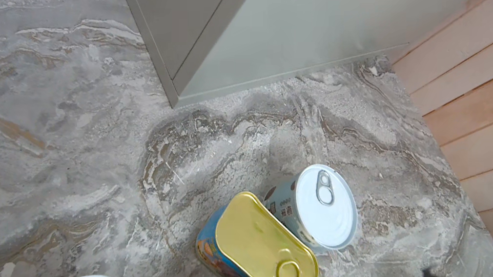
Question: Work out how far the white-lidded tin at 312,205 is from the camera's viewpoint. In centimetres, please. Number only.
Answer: 30.4

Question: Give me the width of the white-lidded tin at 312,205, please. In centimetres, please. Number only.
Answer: 8.0

